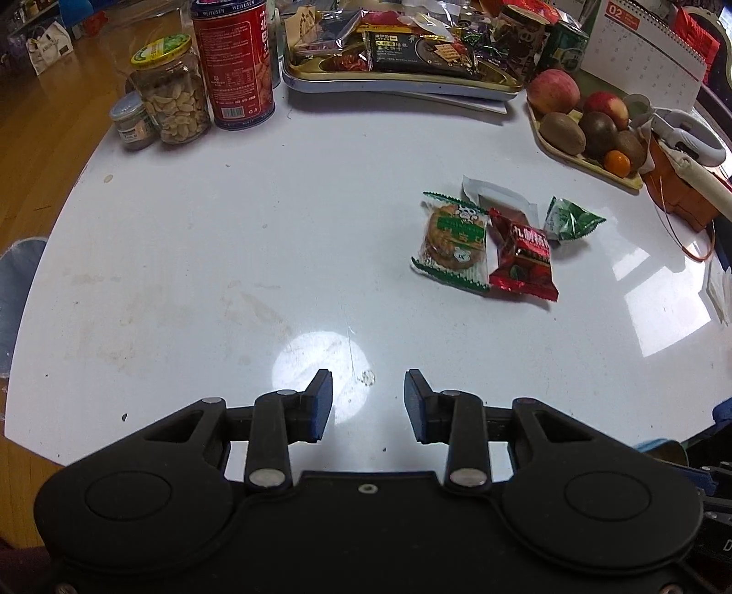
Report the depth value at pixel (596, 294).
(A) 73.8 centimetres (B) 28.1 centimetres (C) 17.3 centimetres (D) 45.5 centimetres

B

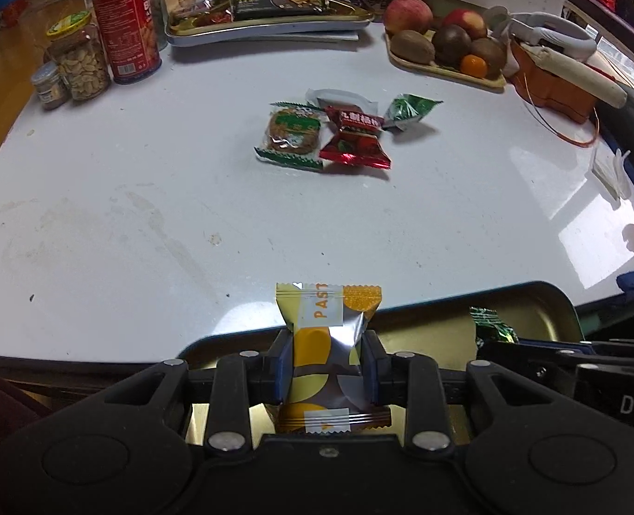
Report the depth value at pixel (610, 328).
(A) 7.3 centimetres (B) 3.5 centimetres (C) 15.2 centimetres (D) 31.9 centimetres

D

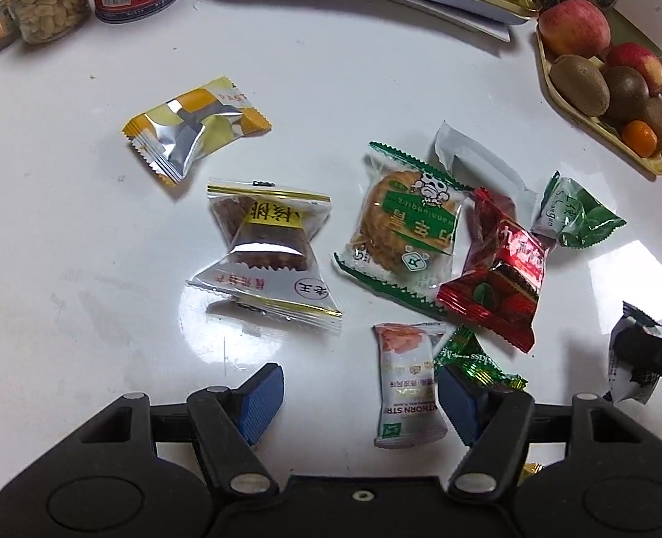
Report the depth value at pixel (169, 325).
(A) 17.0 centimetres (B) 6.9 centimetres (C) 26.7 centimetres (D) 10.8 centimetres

A

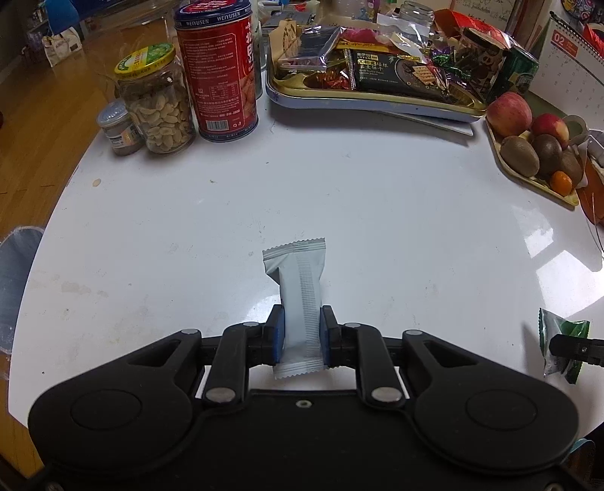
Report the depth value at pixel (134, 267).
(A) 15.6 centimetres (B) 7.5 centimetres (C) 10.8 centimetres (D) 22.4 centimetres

D

